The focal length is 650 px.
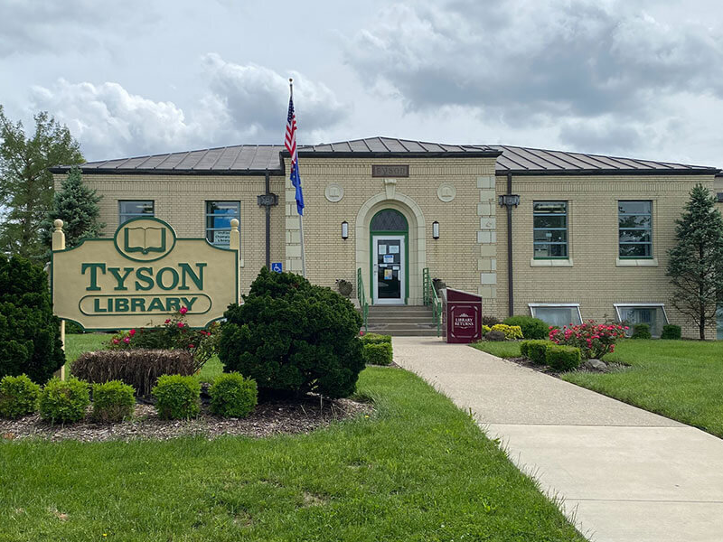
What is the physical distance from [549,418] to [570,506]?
119 inches

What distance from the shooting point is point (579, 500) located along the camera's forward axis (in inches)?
177

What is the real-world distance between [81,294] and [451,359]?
23.7 ft

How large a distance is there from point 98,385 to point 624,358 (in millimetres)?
10144

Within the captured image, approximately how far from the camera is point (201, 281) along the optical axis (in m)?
7.80

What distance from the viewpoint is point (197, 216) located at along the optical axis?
21126mm

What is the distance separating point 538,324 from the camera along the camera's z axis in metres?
17.5

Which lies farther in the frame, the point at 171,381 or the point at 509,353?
the point at 509,353

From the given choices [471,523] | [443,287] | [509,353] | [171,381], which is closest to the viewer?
[471,523]

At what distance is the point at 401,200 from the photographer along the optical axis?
67.7ft

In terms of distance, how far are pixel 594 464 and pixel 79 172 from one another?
19432 mm

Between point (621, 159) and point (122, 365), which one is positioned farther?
point (621, 159)

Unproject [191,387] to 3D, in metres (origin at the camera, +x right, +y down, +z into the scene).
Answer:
(-1.65, 1.13, 6.30)

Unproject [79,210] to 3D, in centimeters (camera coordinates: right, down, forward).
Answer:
(-867, -185, 2014)

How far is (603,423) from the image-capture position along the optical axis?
7082 millimetres

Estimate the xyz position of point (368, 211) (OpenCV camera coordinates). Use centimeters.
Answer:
(22, -191, 2081)

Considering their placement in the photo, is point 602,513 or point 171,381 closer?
point 602,513

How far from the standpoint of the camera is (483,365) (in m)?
11.8

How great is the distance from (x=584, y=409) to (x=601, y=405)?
45 centimetres

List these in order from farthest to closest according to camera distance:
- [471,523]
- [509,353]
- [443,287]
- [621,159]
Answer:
[621,159], [443,287], [509,353], [471,523]

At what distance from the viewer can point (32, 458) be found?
4956 millimetres

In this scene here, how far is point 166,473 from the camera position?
4.65m

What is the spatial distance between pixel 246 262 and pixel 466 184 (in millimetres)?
7542
